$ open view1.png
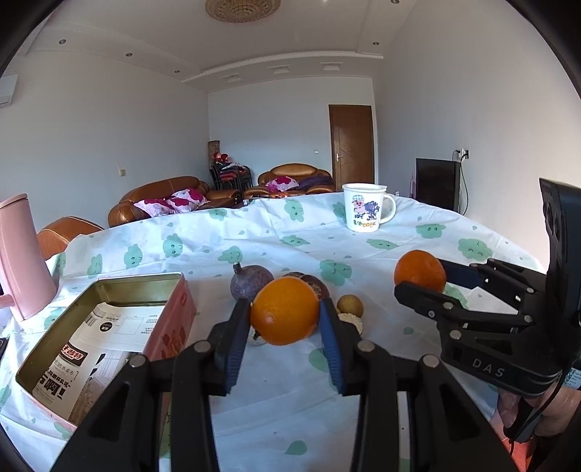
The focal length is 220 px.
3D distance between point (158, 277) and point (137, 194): 2.8 m
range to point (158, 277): 0.2 m
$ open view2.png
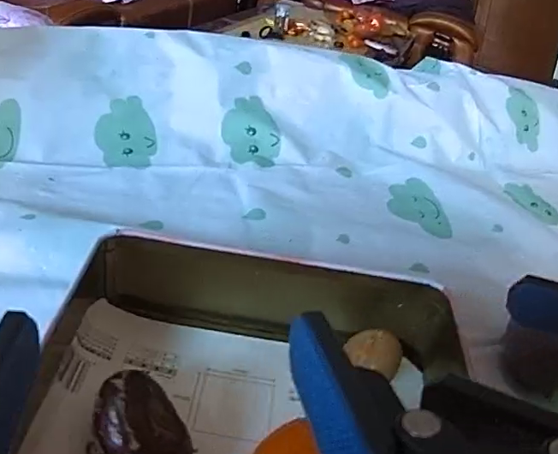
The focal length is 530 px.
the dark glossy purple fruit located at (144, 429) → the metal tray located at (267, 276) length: 0.1 m
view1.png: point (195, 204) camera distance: 2.8 m
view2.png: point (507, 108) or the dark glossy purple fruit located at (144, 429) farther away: Point (507, 108)
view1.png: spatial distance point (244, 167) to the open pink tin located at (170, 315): 4.4 m
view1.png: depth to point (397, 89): 2.3 m
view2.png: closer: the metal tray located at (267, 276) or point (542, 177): The metal tray located at (267, 276)
